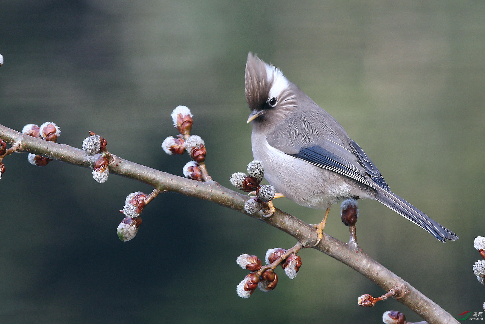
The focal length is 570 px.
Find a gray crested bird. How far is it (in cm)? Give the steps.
Location: (314, 151)
Edges: (246, 91), (443, 241)
Size in pixels = sqrt((443 - 246)^2 + (241 - 91)^2) = 248 px
True size ≈ 16.3 cm
Depth = focal length * true size / size in pixels = 570 * 16.3 / 248 = 37.5 cm
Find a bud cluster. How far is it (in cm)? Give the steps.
Location: (186, 145)
Edges: (176, 108), (198, 180)
Size in pixels = sqrt((198 - 176)^2 + (180 - 108)^2) = 75 px
True size ≈ 4.2 cm
Depth = focal length * true size / size in pixels = 570 * 4.2 / 75 = 31.9 cm
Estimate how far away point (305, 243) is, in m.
0.315
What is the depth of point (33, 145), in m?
0.294
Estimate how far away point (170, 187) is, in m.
0.300
